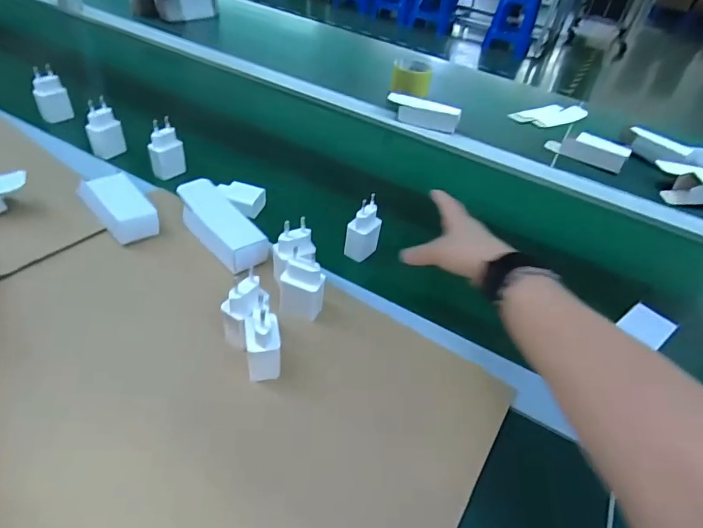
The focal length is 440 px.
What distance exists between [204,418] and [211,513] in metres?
0.08

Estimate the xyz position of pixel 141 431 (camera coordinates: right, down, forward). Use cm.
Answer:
(-18.7, 14.9, 39.1)

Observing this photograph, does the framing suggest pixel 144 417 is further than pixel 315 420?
No

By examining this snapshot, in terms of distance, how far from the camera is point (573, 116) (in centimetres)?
92.2

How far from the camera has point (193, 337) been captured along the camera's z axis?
1.437 ft

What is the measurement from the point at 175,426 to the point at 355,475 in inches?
7.15

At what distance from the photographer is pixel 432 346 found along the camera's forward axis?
45.8 centimetres

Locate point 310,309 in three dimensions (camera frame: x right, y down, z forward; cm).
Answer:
(-4.0, 4.4, 42.8)

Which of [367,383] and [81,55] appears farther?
[81,55]

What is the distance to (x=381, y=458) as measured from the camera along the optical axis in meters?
0.45

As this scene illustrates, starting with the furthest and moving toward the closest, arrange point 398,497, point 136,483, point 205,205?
point 205,205, point 398,497, point 136,483

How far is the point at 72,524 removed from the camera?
0.34 meters

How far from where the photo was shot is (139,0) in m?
1.09

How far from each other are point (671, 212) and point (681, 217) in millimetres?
17

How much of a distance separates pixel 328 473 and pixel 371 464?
44mm

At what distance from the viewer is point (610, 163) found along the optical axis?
0.77 meters

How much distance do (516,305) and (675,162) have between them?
2.119 ft

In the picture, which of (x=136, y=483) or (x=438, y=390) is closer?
(x=136, y=483)

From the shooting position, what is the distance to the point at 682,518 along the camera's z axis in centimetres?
21.1

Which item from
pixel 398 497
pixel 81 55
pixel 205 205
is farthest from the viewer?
pixel 81 55

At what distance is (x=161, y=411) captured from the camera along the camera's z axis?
1.332ft

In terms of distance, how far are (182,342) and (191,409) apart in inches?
2.52

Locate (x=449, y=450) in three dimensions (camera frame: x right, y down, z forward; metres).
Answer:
(0.096, 0.182, 0.429)
